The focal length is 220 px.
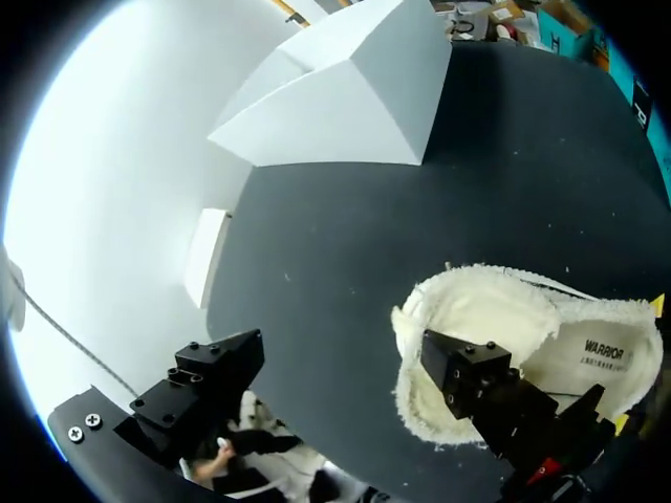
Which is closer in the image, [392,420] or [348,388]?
[392,420]

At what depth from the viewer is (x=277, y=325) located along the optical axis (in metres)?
0.288

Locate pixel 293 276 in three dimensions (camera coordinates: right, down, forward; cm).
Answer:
(-6.5, 2.4, 29.0)

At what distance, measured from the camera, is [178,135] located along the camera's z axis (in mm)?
838

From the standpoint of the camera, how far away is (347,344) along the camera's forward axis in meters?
0.220

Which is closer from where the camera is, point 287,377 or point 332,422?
point 332,422

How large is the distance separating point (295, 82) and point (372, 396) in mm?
299

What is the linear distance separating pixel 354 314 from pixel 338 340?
1.36 inches

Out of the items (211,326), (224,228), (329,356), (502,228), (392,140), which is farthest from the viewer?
(224,228)

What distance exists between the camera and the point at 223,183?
1.146 metres

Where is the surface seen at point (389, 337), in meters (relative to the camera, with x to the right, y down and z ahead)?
(0.045, 0.075, 0.196)

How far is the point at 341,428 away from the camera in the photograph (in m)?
0.196

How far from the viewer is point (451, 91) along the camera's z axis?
20.6 cm

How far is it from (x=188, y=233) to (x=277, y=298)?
1.107 meters

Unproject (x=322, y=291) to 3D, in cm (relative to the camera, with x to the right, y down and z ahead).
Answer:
(-2.3, 3.9, 25.4)

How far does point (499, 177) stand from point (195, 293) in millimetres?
1153

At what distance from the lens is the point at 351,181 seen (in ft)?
0.879

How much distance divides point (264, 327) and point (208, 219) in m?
0.928

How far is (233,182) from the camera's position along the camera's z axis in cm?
119.2

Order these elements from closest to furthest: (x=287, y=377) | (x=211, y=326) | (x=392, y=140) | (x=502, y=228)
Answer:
(x=502, y=228)
(x=392, y=140)
(x=287, y=377)
(x=211, y=326)

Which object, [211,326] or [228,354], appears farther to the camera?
[211,326]

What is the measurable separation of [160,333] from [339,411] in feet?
4.547

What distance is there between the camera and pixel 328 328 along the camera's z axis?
9.37 inches
